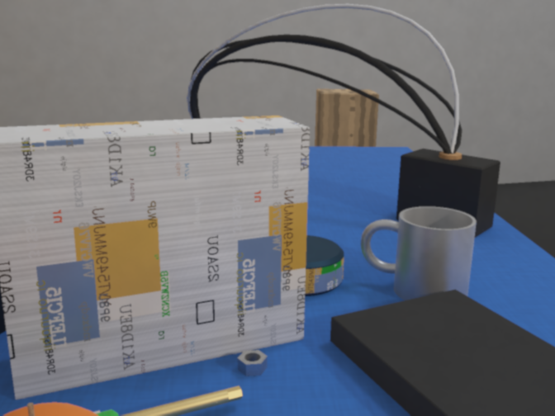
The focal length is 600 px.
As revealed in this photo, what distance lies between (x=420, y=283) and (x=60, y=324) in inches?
12.27

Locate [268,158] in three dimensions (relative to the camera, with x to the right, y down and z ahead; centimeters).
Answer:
(-0.7, -3.6, 44.1)

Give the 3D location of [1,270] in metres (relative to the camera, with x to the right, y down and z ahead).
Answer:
(-0.175, 0.040, 0.391)

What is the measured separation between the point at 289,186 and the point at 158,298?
0.411 feet

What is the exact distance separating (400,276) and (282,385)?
0.616ft

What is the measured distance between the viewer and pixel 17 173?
14.92 inches

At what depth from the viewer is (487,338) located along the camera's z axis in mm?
457

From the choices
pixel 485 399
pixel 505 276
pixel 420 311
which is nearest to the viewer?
pixel 485 399

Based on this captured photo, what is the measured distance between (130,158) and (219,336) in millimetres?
155

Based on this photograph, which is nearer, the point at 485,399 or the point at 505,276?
the point at 485,399

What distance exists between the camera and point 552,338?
502 millimetres

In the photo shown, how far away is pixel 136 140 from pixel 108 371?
0.17m

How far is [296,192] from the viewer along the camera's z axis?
458 mm

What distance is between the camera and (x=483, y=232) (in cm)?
75.9

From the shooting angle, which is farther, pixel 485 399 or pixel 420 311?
pixel 420 311

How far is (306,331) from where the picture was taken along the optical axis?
513mm

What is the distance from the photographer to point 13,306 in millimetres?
401

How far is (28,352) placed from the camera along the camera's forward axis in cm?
41.3

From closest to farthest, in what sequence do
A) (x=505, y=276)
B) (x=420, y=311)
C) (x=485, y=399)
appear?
(x=485, y=399), (x=420, y=311), (x=505, y=276)

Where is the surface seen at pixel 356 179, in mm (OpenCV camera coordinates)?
(133, -48, 1011)

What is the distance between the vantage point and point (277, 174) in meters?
0.45

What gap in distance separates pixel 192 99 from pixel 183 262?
61.1cm
